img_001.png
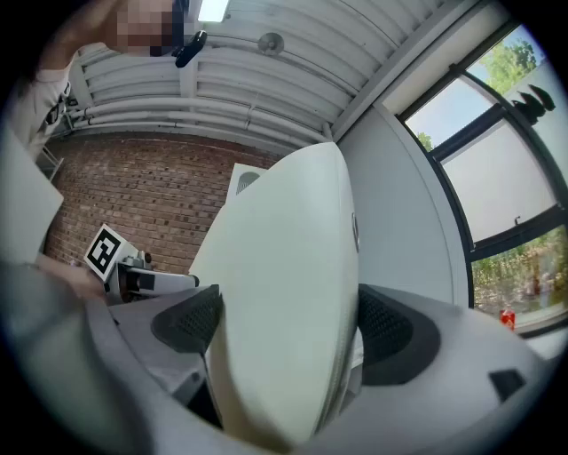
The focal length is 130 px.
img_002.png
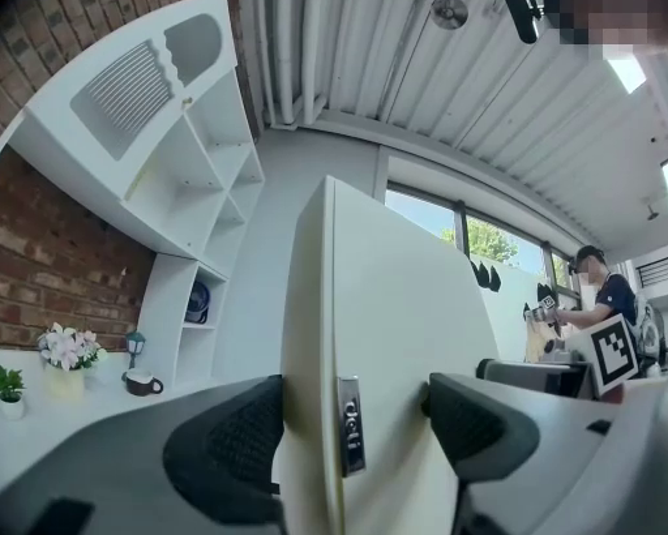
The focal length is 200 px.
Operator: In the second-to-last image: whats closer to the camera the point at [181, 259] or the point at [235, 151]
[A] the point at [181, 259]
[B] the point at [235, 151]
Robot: A
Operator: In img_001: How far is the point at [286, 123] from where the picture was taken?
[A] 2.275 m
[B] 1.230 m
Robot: B
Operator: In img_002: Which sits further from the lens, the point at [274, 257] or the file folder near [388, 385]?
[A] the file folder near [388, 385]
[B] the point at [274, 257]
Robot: B
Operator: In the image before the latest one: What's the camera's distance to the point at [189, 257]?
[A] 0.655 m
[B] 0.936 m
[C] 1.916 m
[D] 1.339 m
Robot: B
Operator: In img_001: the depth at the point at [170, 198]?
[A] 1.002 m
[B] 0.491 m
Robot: A
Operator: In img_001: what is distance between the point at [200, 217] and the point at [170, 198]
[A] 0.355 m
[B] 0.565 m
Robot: A
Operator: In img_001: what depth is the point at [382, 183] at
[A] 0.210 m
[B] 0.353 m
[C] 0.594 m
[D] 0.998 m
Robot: D
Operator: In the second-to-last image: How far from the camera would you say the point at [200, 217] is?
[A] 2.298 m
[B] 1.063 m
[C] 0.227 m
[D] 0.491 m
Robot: B
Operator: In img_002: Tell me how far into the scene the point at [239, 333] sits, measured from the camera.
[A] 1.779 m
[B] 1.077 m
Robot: B
